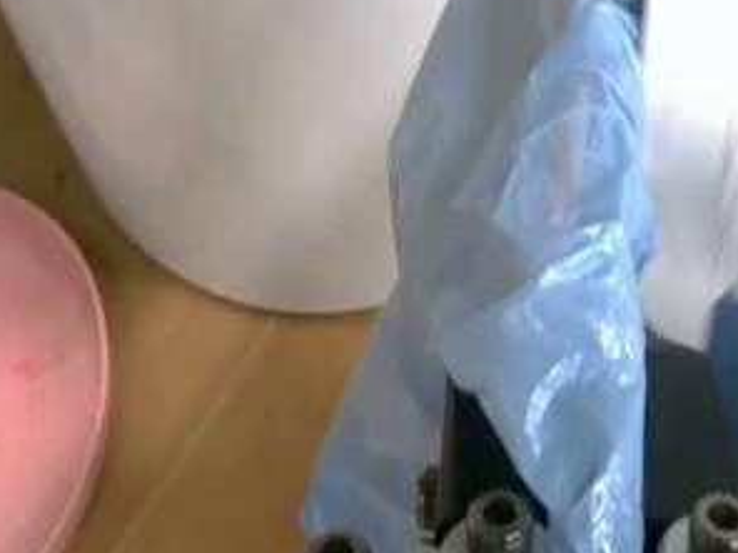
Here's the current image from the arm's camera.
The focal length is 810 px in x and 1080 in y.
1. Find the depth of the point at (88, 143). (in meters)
roughly 0.432 meters
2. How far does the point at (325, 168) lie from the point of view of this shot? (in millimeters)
roughly 376 millimeters
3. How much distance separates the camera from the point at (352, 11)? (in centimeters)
roughly 31.1 centimeters
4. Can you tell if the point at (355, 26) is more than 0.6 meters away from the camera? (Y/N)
N
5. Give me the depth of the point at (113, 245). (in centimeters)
roughly 49.1 centimeters
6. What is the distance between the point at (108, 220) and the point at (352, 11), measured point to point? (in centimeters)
roughly 24.0 centimeters
